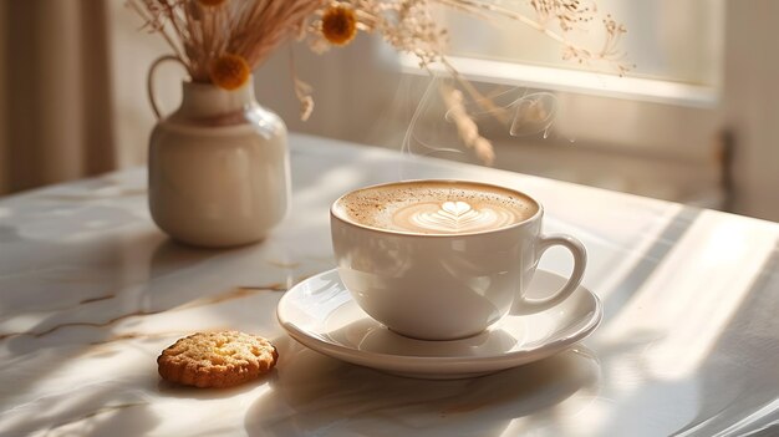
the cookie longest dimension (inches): 2.2
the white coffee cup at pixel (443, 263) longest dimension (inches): 4.4
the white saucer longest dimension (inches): 5.7
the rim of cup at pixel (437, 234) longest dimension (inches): 3.9
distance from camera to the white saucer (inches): 30.0
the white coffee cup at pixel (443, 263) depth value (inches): 30.7
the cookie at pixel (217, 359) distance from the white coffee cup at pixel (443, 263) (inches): 4.4
